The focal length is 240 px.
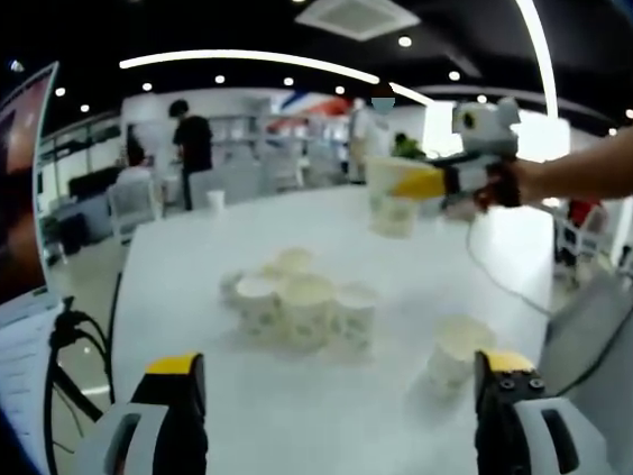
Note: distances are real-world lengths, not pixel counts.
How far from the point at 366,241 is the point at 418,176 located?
1.417 ft

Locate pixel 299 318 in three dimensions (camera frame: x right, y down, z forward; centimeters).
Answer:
(-2.2, 9.7, 27.8)

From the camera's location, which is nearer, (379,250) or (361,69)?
(379,250)

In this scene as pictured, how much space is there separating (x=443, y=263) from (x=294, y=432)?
501 millimetres

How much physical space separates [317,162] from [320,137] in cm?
158.5

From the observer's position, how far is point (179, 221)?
2.816 feet

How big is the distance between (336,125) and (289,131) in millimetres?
1272

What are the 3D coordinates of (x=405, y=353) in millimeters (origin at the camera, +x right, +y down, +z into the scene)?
(120, 155, 281)

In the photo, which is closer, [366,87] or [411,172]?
[411,172]

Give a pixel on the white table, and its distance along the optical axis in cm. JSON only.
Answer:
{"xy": [287, 426], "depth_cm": 18.9}

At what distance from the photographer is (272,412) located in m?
0.204

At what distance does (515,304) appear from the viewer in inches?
13.62

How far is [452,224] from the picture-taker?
32.61 inches

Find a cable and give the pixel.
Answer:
(501, 286)

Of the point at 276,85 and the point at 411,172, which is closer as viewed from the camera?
the point at 411,172

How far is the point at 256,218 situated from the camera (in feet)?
2.815

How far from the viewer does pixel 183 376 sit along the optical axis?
0.251 ft

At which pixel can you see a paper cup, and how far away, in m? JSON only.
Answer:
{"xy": [391, 201], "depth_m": 0.243}

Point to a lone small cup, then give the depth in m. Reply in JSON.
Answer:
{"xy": [214, 198], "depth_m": 0.889}

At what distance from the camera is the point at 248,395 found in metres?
0.223

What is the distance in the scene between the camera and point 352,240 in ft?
2.131
